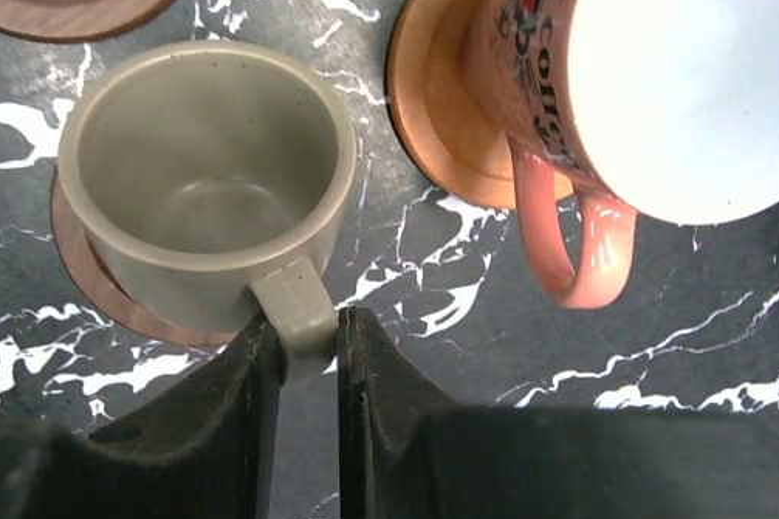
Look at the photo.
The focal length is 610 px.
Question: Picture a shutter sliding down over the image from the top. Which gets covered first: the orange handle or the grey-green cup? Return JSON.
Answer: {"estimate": "the grey-green cup"}

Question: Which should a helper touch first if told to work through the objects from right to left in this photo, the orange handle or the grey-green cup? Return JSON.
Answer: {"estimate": "the orange handle"}

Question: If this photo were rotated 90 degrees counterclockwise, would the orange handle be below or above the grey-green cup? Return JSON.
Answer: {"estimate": "above"}

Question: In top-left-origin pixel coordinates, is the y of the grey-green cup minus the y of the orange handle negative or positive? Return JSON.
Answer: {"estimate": "negative"}

